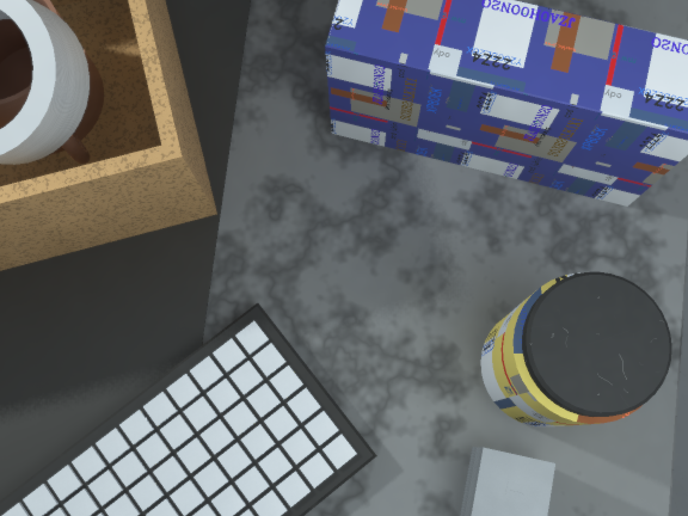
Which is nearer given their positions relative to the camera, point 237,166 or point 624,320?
point 624,320

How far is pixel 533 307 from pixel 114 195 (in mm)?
256

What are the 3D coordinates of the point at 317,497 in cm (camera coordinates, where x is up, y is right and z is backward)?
(-15.5, -1.7, -52.0)

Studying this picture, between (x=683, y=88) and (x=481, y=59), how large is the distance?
0.11m

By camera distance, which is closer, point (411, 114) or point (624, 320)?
point (624, 320)

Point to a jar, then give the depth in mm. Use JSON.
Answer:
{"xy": [577, 352], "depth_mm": 413}

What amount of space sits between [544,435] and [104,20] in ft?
1.44

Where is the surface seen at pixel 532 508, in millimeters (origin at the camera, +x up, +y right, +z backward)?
(-151, 114, -486)

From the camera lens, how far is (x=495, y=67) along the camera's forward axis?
0.46m

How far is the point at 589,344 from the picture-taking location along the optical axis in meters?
0.41

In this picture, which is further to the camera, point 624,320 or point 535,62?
point 535,62

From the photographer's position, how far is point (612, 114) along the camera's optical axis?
1.470 feet

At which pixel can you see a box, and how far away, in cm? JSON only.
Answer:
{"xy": [515, 86], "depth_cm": 45.2}

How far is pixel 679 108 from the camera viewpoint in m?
0.45

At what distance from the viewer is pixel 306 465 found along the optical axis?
52.2 centimetres

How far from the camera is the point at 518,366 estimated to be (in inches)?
16.97

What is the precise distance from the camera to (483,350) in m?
0.54

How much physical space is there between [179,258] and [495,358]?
0.759 ft

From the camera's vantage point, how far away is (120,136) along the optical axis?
588mm
